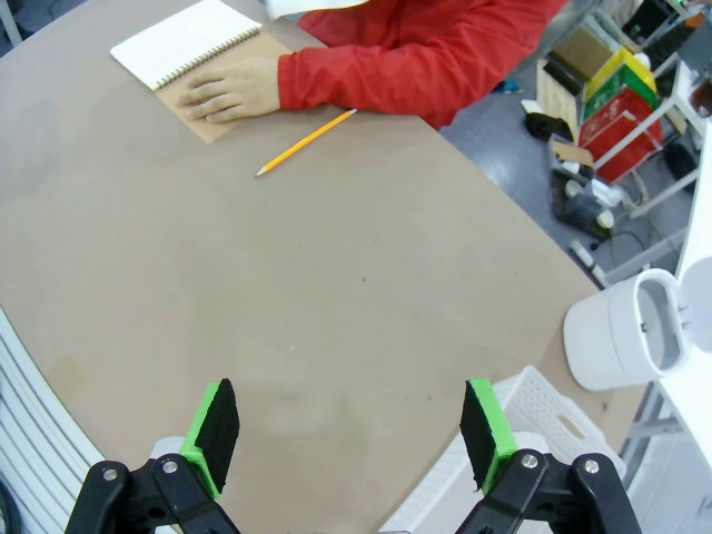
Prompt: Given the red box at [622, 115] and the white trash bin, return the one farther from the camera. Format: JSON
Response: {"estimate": "red box"}

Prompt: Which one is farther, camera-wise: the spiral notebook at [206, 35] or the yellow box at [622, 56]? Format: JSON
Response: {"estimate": "yellow box"}

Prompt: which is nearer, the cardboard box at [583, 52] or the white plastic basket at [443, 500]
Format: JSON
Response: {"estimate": "white plastic basket"}

